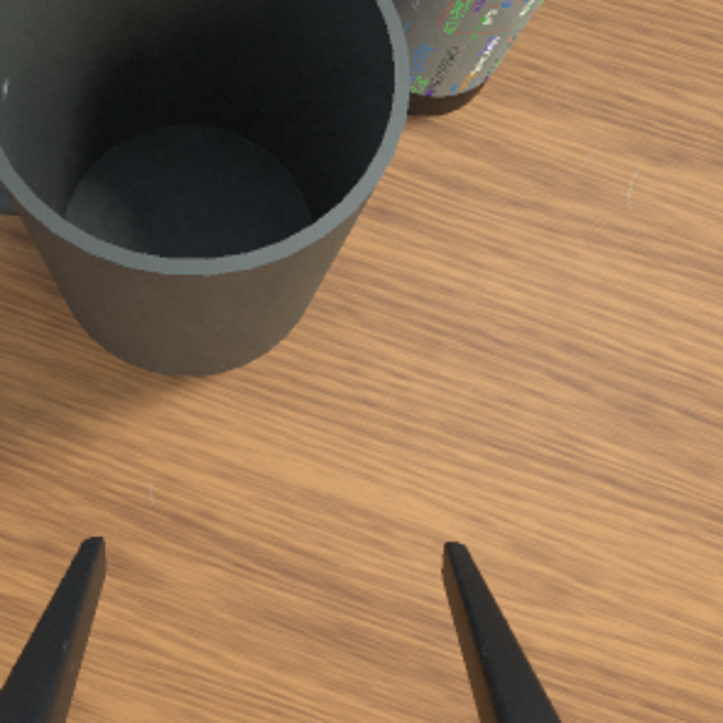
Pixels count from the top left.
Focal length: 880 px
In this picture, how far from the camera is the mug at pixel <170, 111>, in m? around 0.264 meters
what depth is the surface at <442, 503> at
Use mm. around 273 millimeters
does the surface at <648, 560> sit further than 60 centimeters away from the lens no
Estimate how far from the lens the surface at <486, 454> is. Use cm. around 27.9 centimeters
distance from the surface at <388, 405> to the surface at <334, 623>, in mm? around 65 millimeters
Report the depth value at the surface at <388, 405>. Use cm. around 27.5 centimeters
